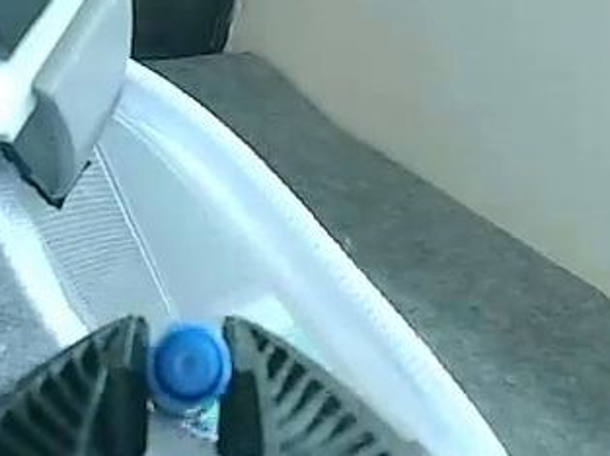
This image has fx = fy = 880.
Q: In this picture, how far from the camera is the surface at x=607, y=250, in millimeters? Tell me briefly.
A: From the lens, the surface at x=607, y=250 is about 516 mm away.
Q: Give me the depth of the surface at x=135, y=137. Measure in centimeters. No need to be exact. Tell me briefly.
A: The range from the camera to the surface at x=135, y=137 is 18 cm.
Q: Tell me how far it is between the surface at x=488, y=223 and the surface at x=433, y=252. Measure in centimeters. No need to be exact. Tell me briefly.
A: The 3D distance between the surface at x=488, y=223 and the surface at x=433, y=252 comes to 6 cm.
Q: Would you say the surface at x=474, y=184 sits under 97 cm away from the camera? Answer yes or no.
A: Yes
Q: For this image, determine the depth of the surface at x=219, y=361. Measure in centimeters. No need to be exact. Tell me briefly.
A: The estimated depth of the surface at x=219, y=361 from the camera is 12 cm.
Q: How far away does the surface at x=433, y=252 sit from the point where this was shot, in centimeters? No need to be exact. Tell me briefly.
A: The surface at x=433, y=252 has a depth from the camera of 52 cm.
